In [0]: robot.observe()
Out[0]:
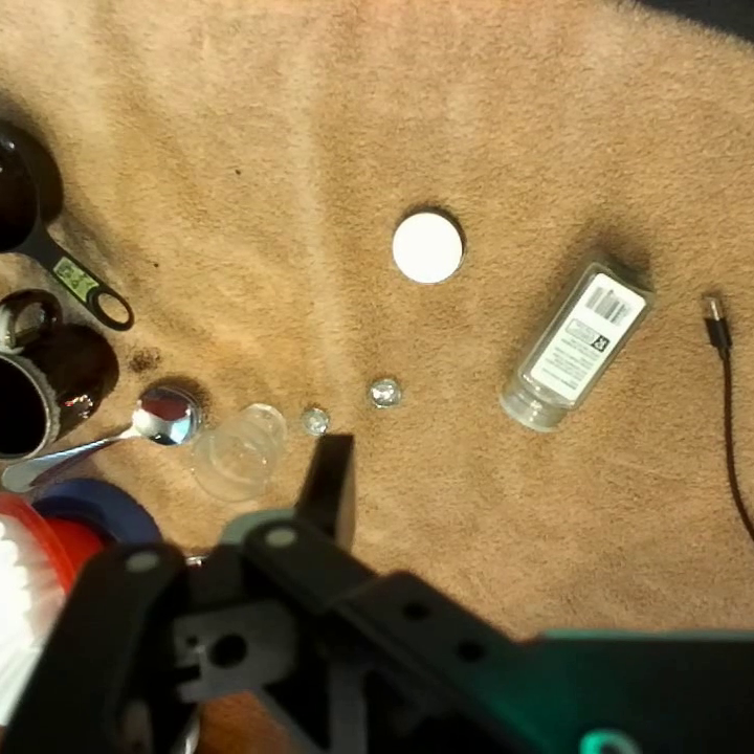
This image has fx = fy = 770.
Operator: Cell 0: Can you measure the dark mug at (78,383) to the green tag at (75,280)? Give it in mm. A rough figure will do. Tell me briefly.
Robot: approx 67 mm
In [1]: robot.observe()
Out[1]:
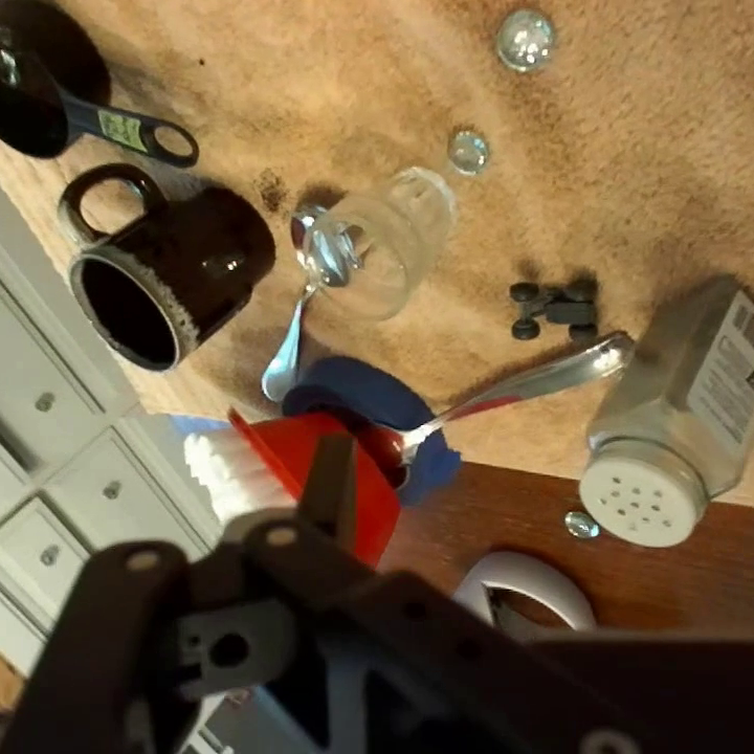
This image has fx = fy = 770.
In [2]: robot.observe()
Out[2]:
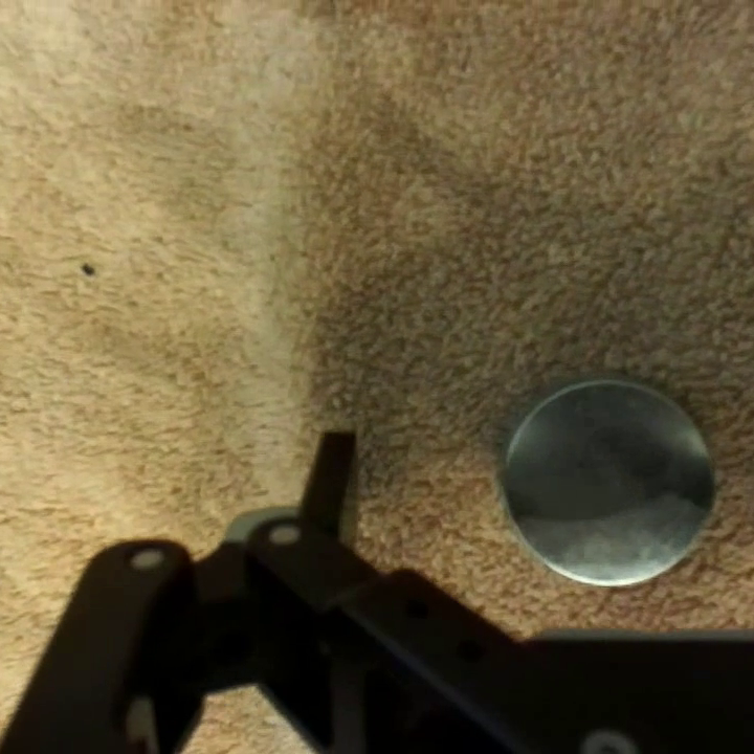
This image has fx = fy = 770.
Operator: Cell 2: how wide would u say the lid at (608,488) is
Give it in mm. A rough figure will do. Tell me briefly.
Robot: My estimate is 41 mm.
